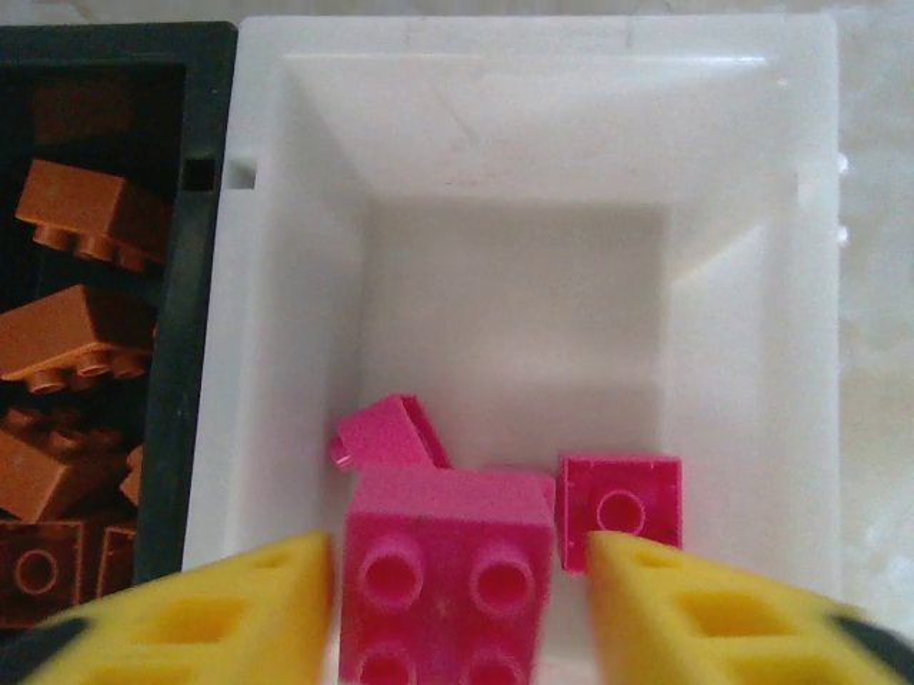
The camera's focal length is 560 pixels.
[request] If the image is rotated 180 degrees, which side of the four-stud magenta brick at [446, 571] does the one-stud magenta brick at [620, 507] end up on: right or left?
[reply] left
[request] Gripper's trailing side when heading for the one-stud magenta brick at [620, 507], camera view: right or left?
[reply] left
[request] Suppose a camera move to centre the black bin at [200, 286] is too large. Which side of centre will the black bin at [200, 286] end up on, left or right?
[reply] right
[request] If the camera wanted to lean toward the black bin at [200, 286], which way would it lean, left or right?
[reply] left
